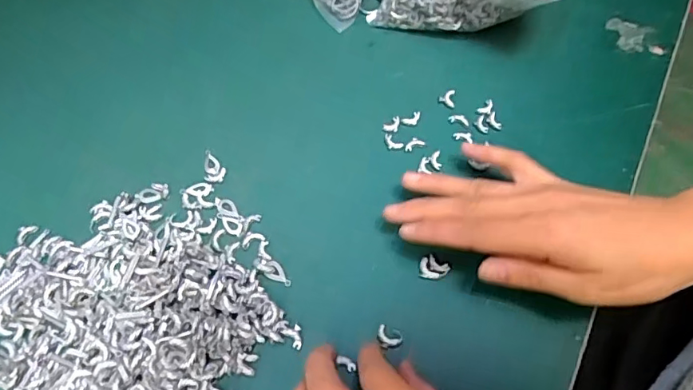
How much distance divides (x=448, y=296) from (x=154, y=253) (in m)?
0.17

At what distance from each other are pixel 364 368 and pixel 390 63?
22.5 cm

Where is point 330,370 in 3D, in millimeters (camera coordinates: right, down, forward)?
(-8, 84, 247)

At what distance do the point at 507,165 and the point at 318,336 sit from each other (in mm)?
149

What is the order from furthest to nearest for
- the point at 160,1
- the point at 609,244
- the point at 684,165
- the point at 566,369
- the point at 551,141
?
the point at 684,165
the point at 160,1
the point at 551,141
the point at 566,369
the point at 609,244

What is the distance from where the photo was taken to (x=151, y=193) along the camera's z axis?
1.065 feet

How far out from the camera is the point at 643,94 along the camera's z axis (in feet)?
1.22

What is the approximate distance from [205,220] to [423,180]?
135mm

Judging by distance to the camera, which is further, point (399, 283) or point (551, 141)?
point (551, 141)

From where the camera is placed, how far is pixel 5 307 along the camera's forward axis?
28.6 cm

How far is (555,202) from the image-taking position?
0.27 metres

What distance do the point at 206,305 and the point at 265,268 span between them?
39mm

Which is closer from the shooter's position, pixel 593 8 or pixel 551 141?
pixel 551 141

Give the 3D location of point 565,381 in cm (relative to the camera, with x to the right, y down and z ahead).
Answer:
(12.0, 10.2, 28.3)

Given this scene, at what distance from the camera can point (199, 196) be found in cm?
32.5

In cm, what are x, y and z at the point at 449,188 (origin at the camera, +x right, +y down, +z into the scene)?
(6.0, -0.4, 30.1)

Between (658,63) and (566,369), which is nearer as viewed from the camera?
(566,369)

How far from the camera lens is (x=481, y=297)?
30.0 centimetres

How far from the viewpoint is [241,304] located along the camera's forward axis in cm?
28.6

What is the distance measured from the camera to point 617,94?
1.235ft

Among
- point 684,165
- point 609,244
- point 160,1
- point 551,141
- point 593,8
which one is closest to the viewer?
point 609,244

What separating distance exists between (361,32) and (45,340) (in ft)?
0.96

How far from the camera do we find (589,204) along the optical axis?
266mm
